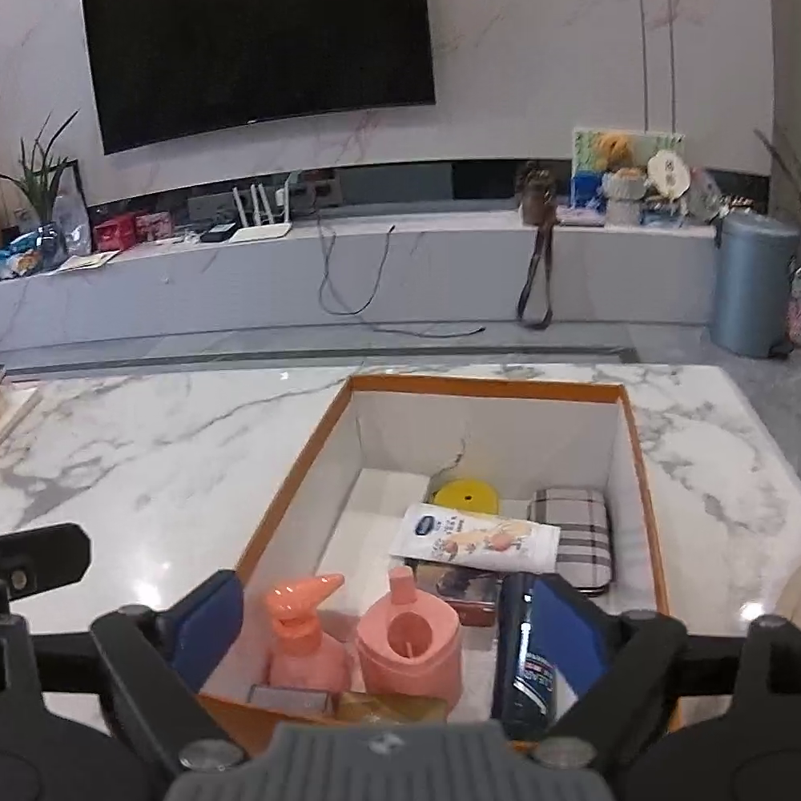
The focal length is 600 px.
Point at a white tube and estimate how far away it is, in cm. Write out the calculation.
Position in the image: (481, 535)
Edge pixels: (399, 528), (558, 552)
Size in pixels = sqrt((558 - 399)^2 + (552 - 528)^2) = 161 px
Actual size: about 11.4 cm
Distance = focal length * actual size / size in pixels = 600 * 11.4 / 161 = 42.5 cm
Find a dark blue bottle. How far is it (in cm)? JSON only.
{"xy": [521, 662], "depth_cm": 32.4}
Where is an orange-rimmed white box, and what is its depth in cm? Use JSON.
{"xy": [488, 389], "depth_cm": 45.3}
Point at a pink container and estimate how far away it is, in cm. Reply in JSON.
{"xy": [406, 640], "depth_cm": 32.3}
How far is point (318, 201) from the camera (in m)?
1.987
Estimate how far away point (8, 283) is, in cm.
202.7
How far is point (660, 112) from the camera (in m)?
1.641
